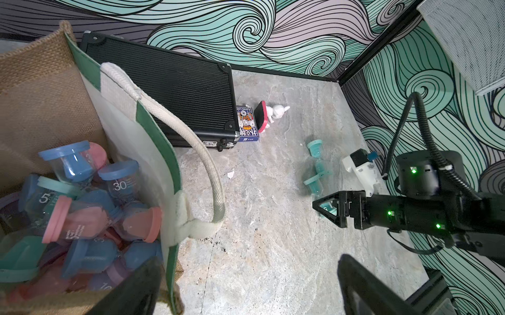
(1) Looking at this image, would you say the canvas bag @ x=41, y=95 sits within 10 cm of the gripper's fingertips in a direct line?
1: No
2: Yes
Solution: 1
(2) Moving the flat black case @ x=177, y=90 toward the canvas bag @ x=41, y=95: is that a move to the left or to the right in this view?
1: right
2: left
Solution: 2
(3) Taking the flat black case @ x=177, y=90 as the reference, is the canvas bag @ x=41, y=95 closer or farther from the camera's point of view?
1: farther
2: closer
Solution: 2
